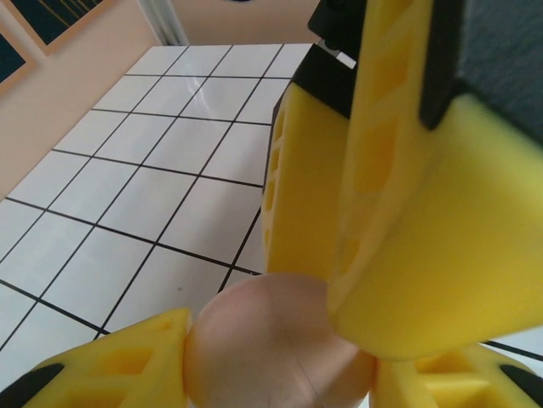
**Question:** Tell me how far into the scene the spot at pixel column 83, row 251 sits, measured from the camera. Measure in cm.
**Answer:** 38.9 centimetres

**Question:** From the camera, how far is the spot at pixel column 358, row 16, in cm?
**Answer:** 9.4 centimetres

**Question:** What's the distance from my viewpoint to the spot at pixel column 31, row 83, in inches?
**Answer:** 19.7 inches

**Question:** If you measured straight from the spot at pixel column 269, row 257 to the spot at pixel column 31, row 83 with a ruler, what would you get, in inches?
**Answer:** 22.7 inches

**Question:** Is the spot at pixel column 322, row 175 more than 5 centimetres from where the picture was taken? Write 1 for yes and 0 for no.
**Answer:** 1

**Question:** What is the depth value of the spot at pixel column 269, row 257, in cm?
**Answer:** 9.5 centimetres

